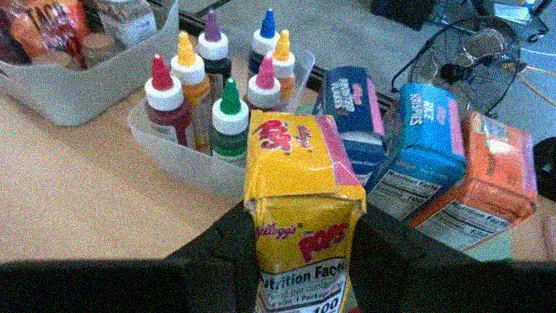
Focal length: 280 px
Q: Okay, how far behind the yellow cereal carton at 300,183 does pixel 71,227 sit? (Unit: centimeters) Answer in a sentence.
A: My estimate is 15.2 centimeters.
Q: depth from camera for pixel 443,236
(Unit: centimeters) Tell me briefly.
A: Around 20.2 centimeters.
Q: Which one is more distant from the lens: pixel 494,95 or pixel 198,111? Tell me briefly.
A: Looks like pixel 494,95.
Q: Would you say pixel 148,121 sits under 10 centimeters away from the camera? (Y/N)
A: N
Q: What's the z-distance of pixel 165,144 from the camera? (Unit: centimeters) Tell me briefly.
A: Around 22.7 centimeters.
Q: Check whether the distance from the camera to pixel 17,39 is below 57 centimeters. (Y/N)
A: Y
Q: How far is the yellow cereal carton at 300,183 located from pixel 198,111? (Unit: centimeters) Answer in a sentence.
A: The distance is about 19.7 centimeters.
